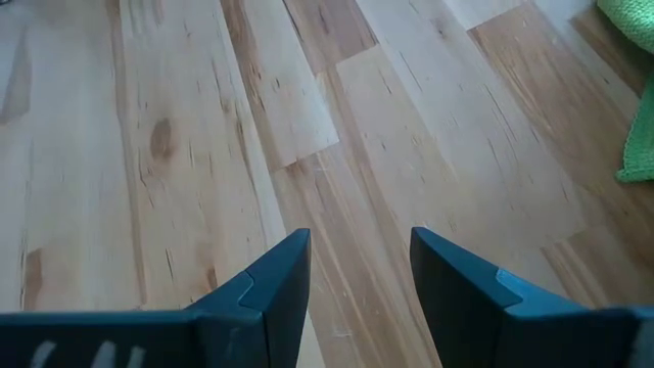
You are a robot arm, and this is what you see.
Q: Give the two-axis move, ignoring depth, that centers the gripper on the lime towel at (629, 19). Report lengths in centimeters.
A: right 12.3, up 7.3
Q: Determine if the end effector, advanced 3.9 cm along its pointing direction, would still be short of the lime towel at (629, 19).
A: Yes
